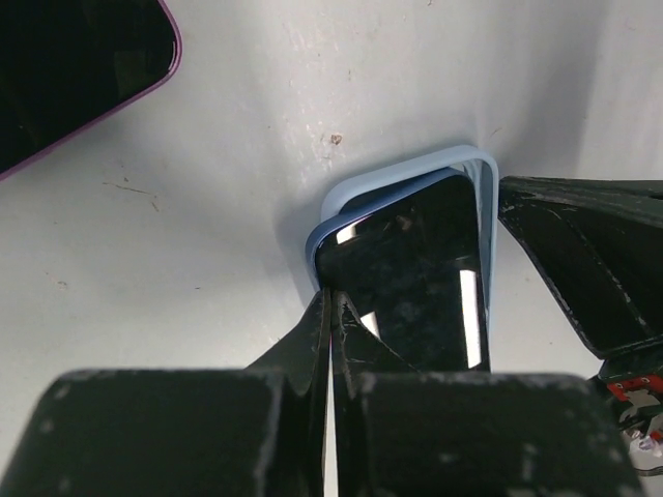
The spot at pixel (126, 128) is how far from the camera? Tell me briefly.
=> Along the camera's viewing axis, the spot at pixel (126, 128) is 118 millimeters out.
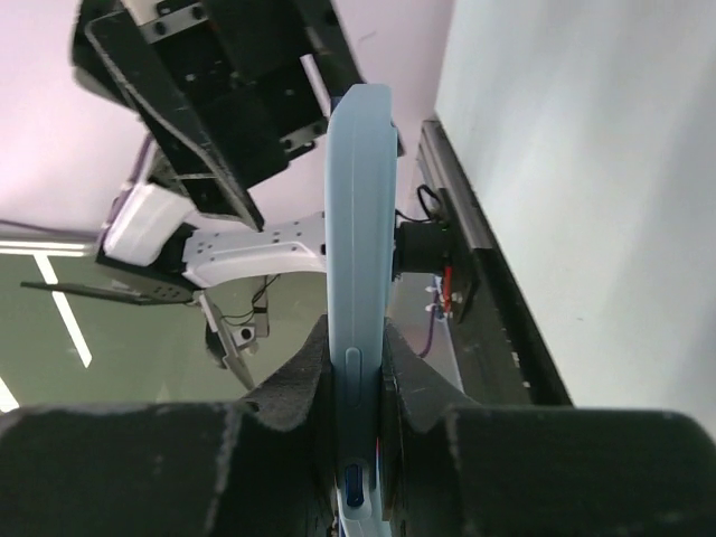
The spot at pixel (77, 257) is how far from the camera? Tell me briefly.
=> Along the camera's viewing axis, the spot at pixel (77, 257) is 907 millimeters out.
